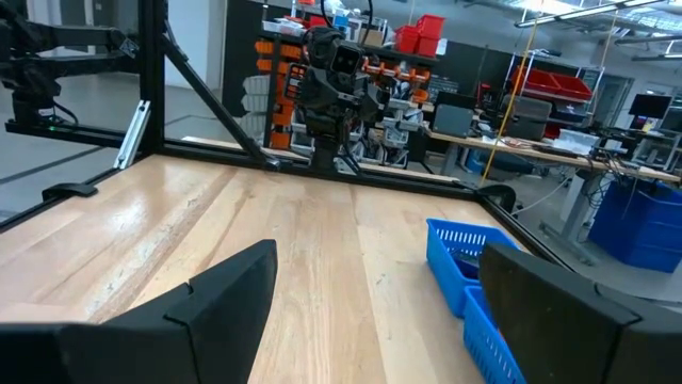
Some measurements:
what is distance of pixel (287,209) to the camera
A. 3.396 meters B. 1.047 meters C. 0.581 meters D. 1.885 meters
C
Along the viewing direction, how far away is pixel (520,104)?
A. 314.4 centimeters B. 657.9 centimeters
A
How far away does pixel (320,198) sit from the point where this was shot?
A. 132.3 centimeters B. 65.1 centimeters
B
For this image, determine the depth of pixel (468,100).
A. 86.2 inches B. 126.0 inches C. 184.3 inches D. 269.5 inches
A
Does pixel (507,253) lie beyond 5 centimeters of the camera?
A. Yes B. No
A
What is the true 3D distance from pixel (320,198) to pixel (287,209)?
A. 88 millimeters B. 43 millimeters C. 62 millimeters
A
